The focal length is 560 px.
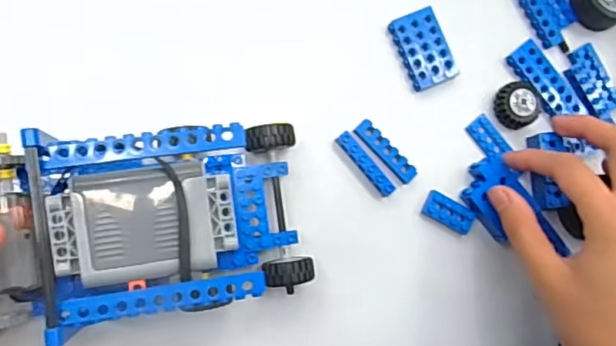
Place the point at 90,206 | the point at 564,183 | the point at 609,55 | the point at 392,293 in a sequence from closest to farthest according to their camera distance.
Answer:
1. the point at 90,206
2. the point at 564,183
3. the point at 392,293
4. the point at 609,55

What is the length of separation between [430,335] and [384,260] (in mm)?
56

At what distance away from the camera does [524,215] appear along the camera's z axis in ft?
1.063

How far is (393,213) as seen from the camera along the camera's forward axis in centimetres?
35.3

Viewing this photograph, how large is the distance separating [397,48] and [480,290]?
6.45 inches

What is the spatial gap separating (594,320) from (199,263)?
20.4cm

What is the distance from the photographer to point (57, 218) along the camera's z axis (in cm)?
27.4

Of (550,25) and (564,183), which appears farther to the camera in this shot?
(550,25)

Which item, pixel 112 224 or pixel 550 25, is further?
pixel 550 25

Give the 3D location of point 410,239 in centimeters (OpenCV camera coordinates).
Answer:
(6.5, 4.2, 35.3)

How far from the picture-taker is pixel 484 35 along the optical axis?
376 mm

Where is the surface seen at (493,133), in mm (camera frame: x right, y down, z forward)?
(122, -26, 366)

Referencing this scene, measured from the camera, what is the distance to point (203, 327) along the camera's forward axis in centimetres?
33.7

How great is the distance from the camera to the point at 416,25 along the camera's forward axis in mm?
358

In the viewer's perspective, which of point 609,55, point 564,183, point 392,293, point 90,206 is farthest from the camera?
point 609,55

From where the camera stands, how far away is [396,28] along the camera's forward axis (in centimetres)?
35.6

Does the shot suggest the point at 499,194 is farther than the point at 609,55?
No

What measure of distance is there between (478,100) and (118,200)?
23.2 cm

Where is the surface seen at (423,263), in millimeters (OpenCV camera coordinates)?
(74, 57, 353)

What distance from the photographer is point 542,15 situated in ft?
1.220

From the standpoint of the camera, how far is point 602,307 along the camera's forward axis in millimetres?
284

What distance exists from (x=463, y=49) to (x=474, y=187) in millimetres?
94

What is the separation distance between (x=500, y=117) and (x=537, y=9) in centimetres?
7.8
